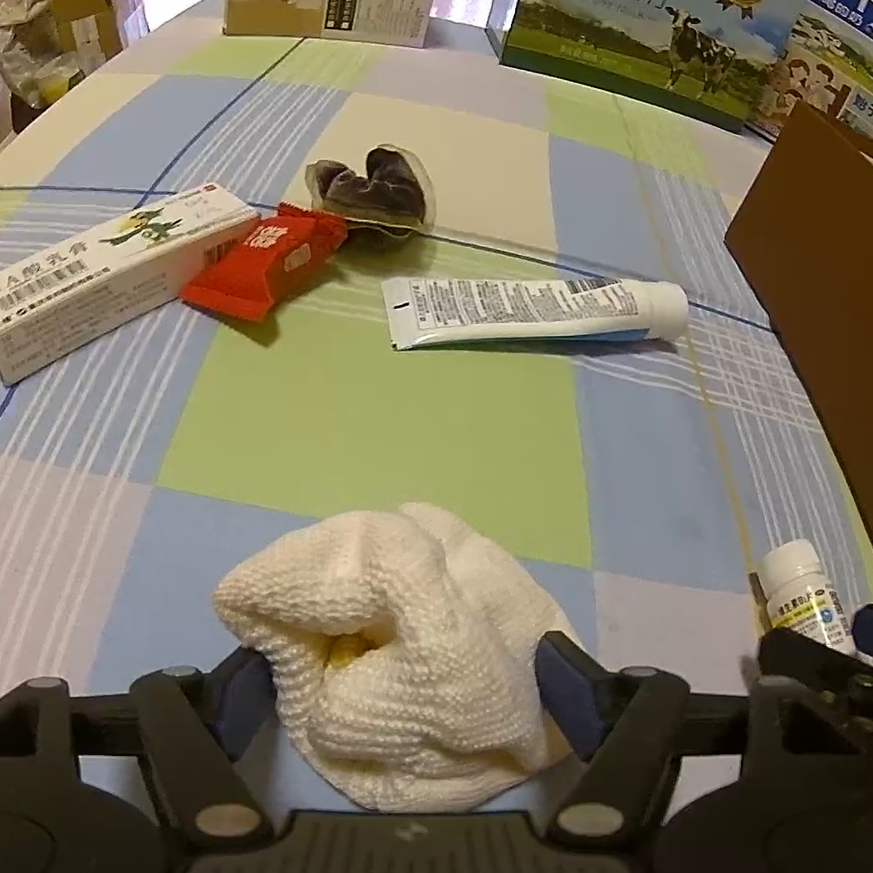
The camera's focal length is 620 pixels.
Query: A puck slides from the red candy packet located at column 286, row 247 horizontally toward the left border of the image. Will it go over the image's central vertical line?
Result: no
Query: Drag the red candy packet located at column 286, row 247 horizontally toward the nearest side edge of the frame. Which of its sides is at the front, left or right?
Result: left
